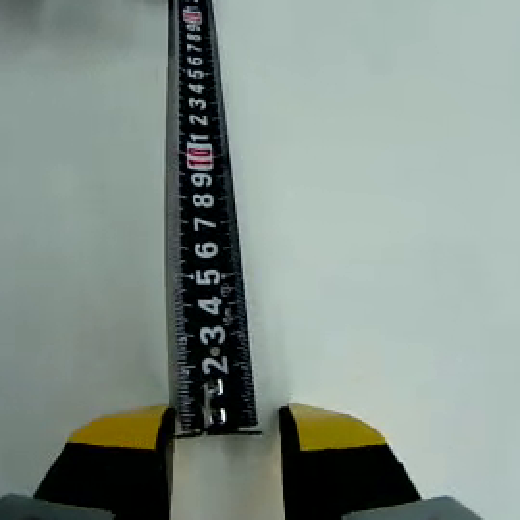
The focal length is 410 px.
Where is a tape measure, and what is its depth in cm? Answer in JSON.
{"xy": [214, 390], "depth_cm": 11.1}
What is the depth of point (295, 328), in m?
0.14
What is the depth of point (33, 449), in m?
0.12
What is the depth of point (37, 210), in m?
0.17
